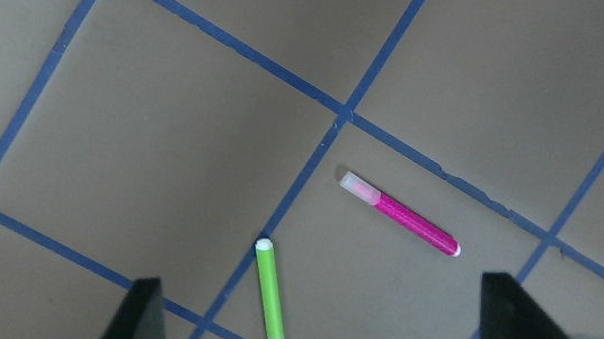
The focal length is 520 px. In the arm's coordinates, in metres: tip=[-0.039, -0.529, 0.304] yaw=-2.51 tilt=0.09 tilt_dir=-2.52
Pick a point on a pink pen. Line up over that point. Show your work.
Pink pen: at (379, 199)
Going straight down, the gripper lands at: (263, 124)
Offset right in the picture ≈ 0.103 m
Offset up in the picture ≈ -0.071 m
Picture right, in the arm's axes = (cos(yaw), sin(yaw)) = (cos(-2.51), sin(-2.51)) = (-0.807, -0.590)
Picture up, in the arm's axes = (-sin(yaw), cos(yaw)) = (0.590, -0.807)
Move = offset right × picture right + offset up × picture up = 0.103 × (-0.807, -0.590) + (-0.071) × (0.590, -0.807) = (-0.125, -0.003) m
New position = tip + move = (-0.039, -0.529) + (-0.125, -0.003) = (-0.164, -0.532) m
Distance to move = √((-0.125)² + (-0.003)²) = 0.125 m
Lined up before the move (within 0.02 m)? 0.125 ≥ 0.02, so no
